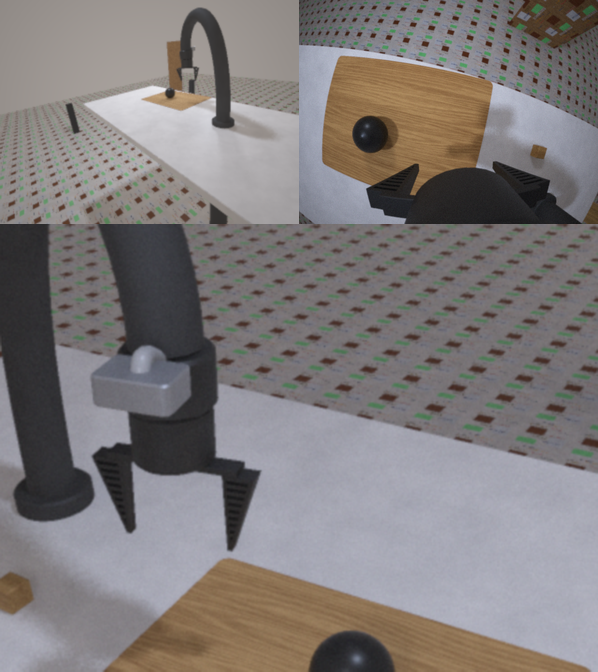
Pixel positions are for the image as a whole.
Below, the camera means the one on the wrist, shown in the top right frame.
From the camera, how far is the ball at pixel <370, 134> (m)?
Roughly 0.207 m

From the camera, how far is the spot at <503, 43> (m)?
Roughly 1.177 m

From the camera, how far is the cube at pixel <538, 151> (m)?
Roughly 0.267 m

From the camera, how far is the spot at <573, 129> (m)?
Roughly 0.305 m

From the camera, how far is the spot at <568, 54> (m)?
Roughly 1.238 m

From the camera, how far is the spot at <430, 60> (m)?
Roughly 1.132 m

